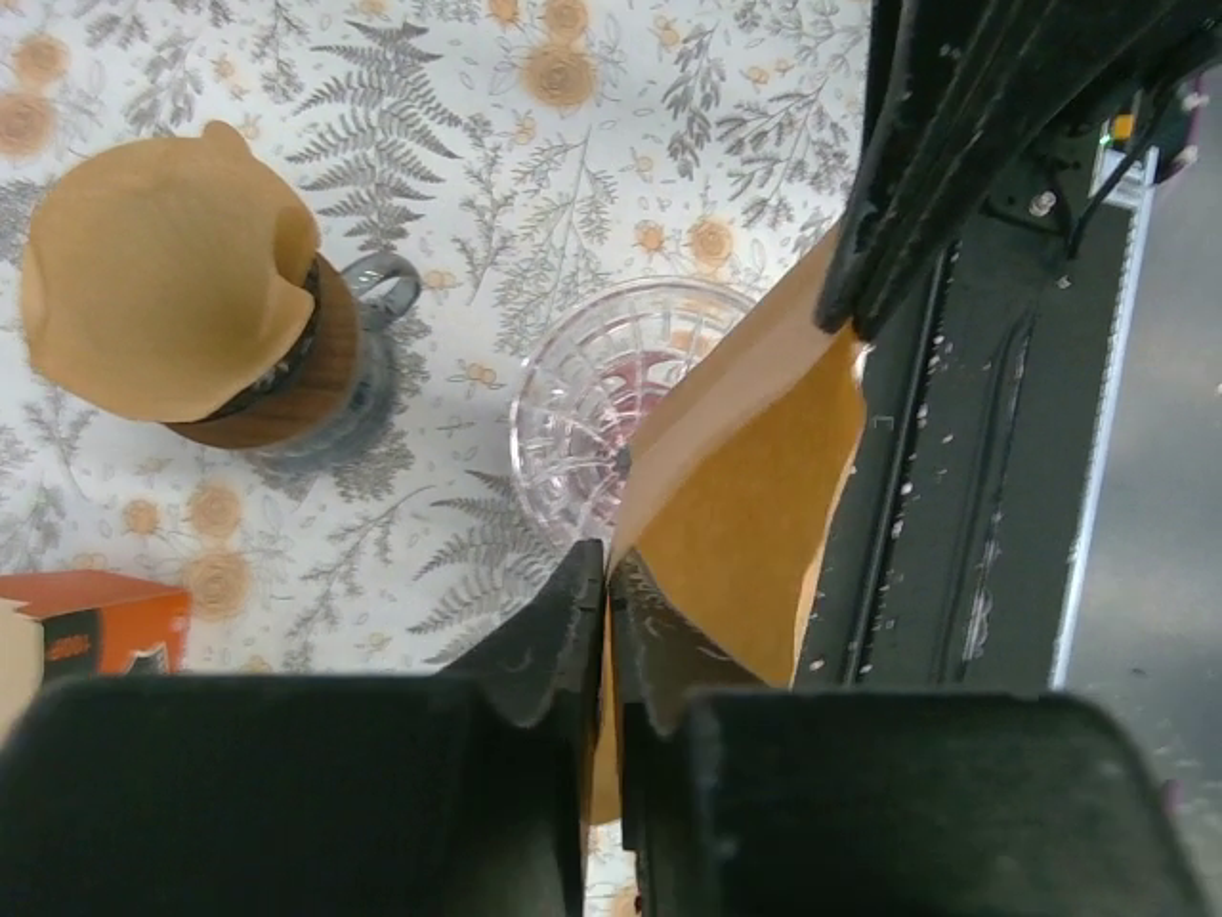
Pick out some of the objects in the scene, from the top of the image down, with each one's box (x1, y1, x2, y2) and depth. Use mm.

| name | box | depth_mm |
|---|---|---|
| glass coffee carafe | [168, 252, 422, 474] | 324 |
| brown coffee filter | [168, 256, 361, 449] | 324 |
| orange box | [0, 571, 191, 739] | 293 |

